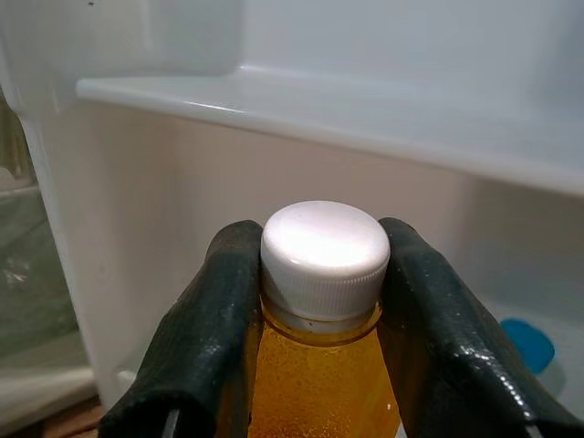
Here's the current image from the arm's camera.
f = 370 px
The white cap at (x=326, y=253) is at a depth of 74 millimetres.
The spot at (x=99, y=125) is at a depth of 203 millimetres.
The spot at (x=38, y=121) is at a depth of 190 millimetres.
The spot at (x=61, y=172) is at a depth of 207 millimetres.
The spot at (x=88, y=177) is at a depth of 217 millimetres.
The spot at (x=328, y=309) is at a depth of 74 millimetres.
